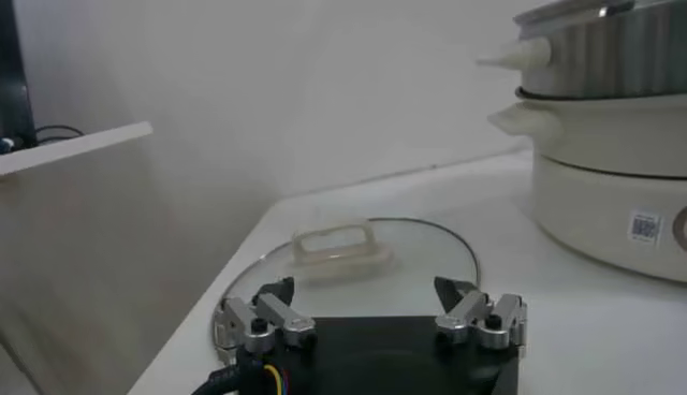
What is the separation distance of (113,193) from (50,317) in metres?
0.437

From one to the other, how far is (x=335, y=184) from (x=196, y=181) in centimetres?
29.2

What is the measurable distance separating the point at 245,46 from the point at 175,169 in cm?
29.0

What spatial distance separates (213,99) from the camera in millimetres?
673

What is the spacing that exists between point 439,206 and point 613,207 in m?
0.250

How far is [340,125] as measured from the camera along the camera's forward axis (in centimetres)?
67.3

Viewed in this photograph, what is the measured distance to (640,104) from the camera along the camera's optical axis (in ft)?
0.759

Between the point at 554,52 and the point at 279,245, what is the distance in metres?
0.403

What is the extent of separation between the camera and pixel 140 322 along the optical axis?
2.932ft

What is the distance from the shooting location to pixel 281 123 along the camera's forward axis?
681 millimetres

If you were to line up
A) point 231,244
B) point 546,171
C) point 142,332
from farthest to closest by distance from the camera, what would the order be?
point 142,332
point 231,244
point 546,171

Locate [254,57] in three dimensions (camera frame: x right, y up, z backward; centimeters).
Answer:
(-16.7, 26.1, -63.9)

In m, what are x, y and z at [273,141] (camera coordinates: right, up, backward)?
(-0.145, 0.117, -0.695)

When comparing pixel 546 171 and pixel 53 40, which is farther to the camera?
pixel 53 40

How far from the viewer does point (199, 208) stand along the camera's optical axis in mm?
761

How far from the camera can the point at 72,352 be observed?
0.950m

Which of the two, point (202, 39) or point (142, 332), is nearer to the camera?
point (202, 39)

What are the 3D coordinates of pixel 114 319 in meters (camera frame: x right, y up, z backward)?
(-0.597, -0.303, -0.896)

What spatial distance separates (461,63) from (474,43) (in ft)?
0.127

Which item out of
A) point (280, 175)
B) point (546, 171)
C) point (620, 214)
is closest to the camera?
point (620, 214)

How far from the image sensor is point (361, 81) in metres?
0.641

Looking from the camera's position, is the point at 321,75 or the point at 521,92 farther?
the point at 321,75

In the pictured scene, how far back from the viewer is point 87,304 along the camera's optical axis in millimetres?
884
